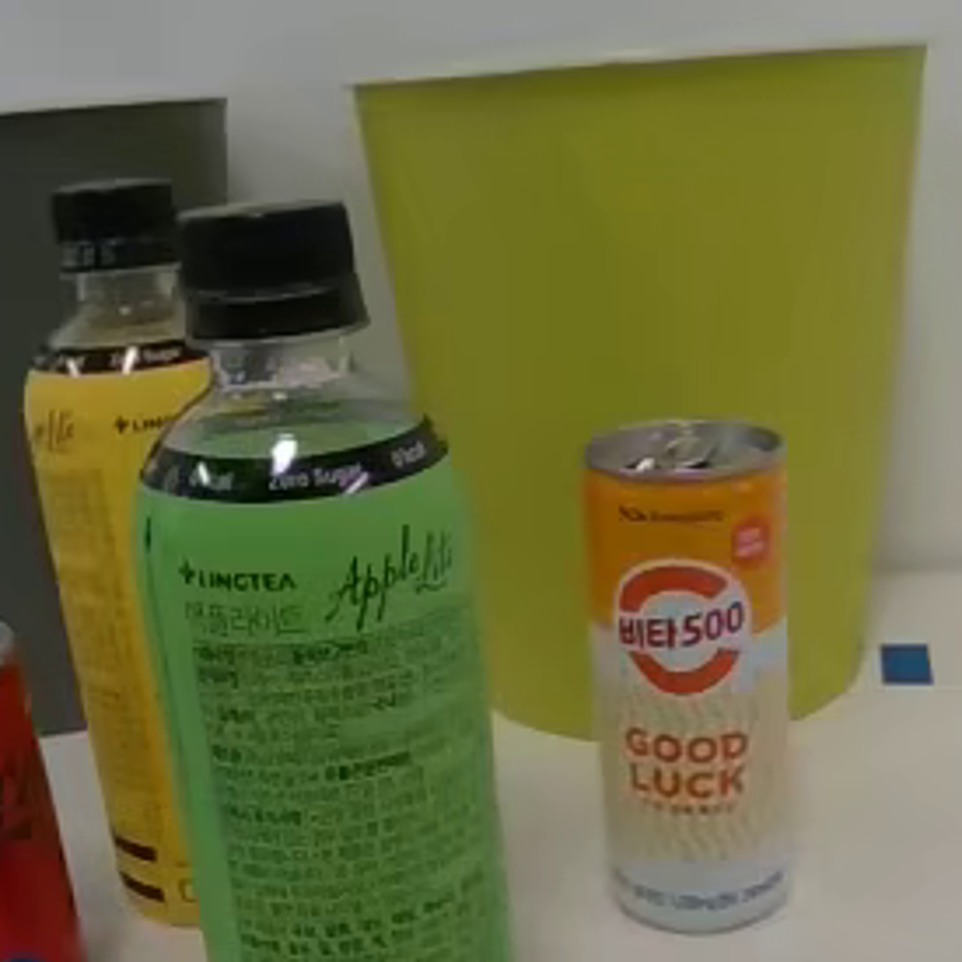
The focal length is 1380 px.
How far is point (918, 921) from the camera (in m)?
0.379
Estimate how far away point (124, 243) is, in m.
0.347
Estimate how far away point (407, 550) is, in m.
0.236
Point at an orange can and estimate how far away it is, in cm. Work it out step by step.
Location: (687, 669)
Edge pixels: (682, 421), (692, 931)
Size in pixels = √((692 - 682)² + (931 - 421)²) = 510 px
Physical size ≈ 14.0 cm
Distance from the camera = focal length · physical size / size in pixels = 1380 · 14.0 / 510 = 37.9 cm
